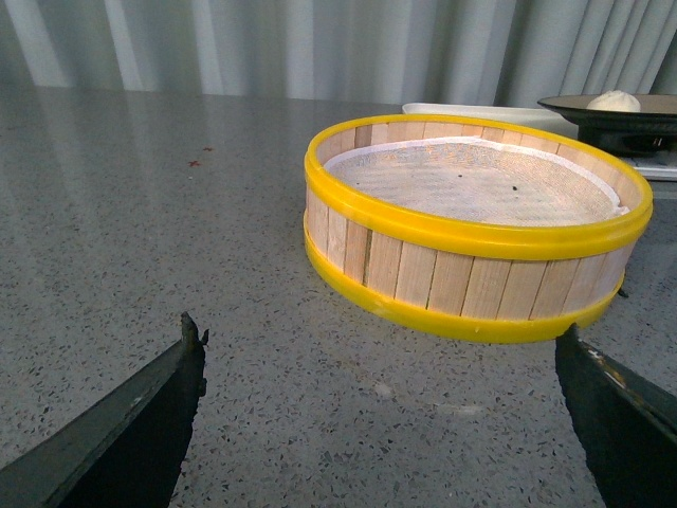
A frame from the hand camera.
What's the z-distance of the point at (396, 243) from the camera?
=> Looks like 21 cm.
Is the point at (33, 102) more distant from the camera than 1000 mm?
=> no
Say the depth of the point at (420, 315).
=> It's about 22 cm away.
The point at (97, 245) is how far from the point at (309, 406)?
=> That's roughly 20 cm.
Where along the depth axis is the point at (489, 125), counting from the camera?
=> Depth: 37 cm.
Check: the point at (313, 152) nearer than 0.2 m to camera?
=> no
